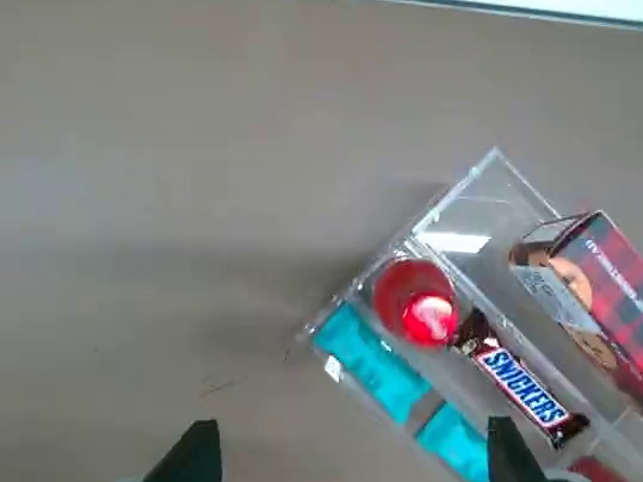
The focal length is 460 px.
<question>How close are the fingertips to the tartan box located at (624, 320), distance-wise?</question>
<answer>I estimate 165 mm.</answer>
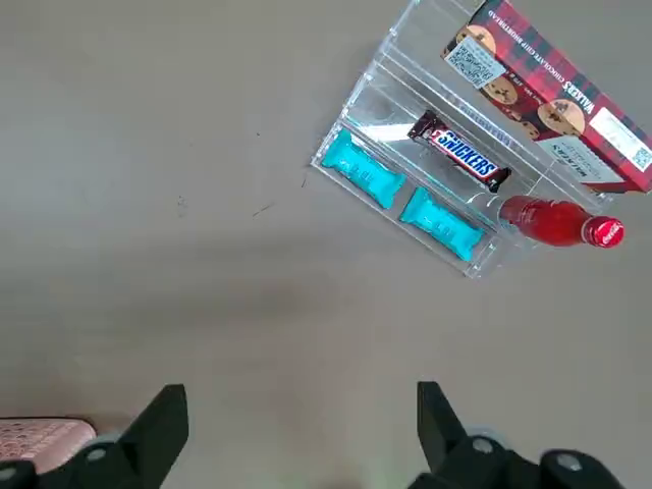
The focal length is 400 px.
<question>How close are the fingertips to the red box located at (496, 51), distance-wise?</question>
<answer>I estimate 345 mm.</answer>
